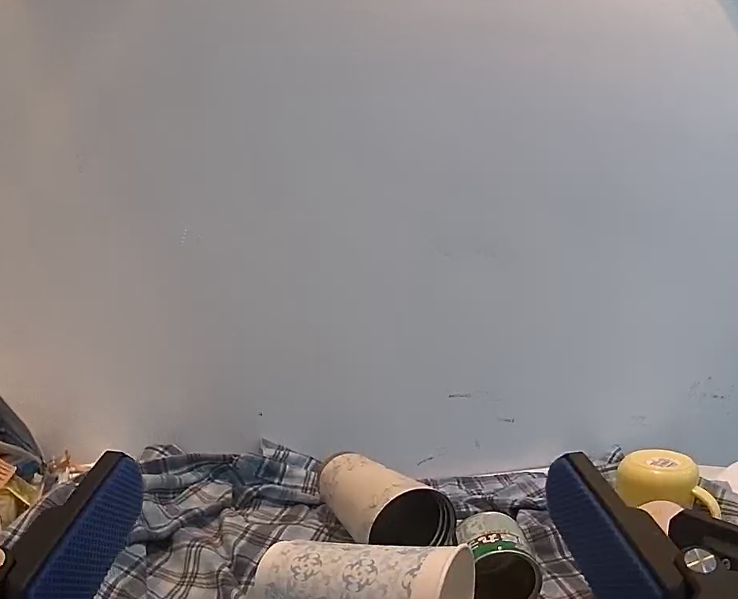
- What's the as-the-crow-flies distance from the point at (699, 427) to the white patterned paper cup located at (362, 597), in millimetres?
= 743
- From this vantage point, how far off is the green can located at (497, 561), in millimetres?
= 297
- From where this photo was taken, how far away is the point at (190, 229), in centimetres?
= 56.5
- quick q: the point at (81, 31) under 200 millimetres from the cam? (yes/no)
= No.
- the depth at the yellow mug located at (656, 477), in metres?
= 0.350
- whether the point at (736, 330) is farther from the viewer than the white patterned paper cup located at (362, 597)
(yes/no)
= Yes.
